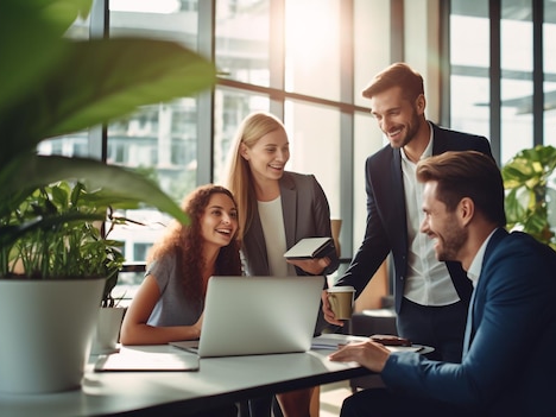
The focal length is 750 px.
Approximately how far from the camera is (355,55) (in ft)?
21.8

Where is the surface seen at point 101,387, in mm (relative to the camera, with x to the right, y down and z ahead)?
(-345, 350, 1454)

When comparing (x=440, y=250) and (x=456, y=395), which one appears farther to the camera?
(x=440, y=250)

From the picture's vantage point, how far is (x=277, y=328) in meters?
1.96

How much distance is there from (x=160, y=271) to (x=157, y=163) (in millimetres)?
25308

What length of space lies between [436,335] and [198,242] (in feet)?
2.91

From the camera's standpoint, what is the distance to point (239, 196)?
2.84 m

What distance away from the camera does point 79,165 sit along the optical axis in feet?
2.96

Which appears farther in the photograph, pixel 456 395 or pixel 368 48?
pixel 368 48

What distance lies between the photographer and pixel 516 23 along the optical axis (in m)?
6.78

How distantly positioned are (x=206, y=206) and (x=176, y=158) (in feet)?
86.0

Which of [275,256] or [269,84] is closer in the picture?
[275,256]

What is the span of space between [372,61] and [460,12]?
1038 millimetres

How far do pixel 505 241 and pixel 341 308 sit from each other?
1.92 ft

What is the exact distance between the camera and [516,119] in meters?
6.70

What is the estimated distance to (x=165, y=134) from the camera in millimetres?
27155

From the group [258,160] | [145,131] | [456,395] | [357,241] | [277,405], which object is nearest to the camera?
[456,395]

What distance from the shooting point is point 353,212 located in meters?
6.50

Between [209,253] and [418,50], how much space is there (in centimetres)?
493

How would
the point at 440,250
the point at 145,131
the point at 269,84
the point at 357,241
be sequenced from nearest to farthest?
the point at 440,250
the point at 269,84
the point at 357,241
the point at 145,131

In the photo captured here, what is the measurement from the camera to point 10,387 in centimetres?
136

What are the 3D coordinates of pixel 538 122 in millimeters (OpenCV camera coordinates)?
(2270, -745, 6576)

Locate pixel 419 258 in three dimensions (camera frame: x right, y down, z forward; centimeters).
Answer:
(53, 19, 283)
